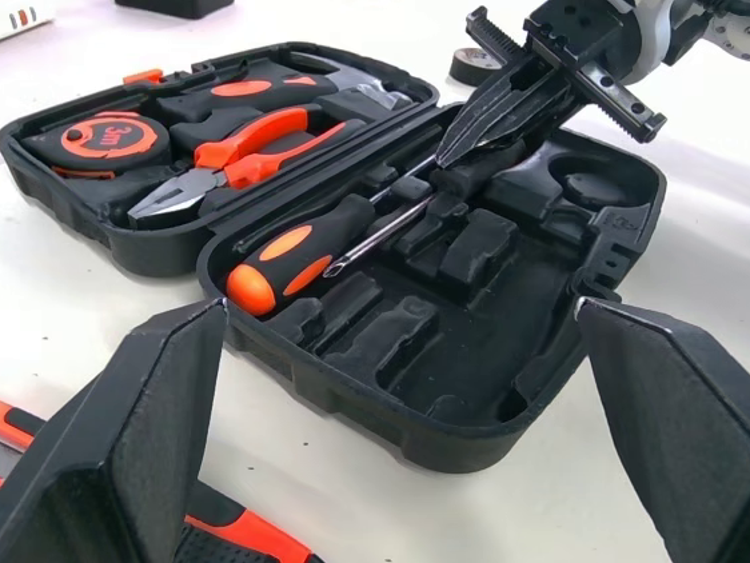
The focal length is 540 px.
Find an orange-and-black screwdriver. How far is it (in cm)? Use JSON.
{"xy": [303, 247], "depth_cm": 21.6}
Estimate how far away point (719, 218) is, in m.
0.320
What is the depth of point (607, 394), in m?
0.093
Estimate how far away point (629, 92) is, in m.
0.241
